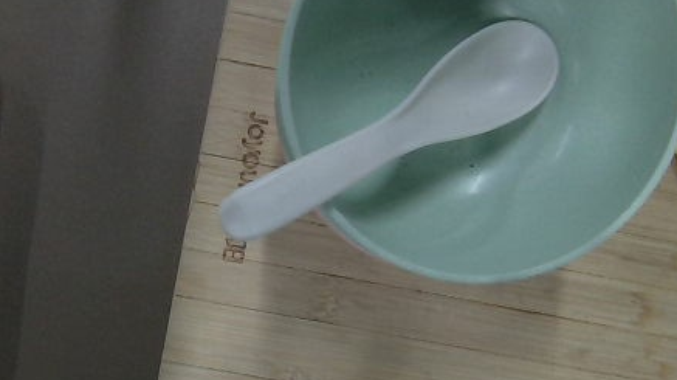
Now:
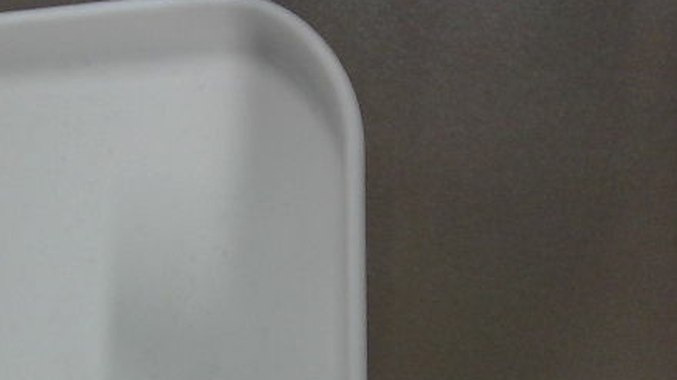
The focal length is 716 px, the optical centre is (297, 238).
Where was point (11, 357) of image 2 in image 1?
out of view
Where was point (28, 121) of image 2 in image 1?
out of view
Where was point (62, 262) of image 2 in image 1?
out of view
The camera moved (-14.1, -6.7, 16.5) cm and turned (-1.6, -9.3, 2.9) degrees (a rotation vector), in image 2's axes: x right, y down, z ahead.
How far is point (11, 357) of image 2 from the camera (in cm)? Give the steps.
Match in image 1: out of view, so can't triangulate
Estimated depth ≈ 20.8 cm
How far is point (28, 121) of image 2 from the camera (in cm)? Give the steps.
Match in image 1: out of view, so can't triangulate
Estimated depth ≈ 20.8 cm
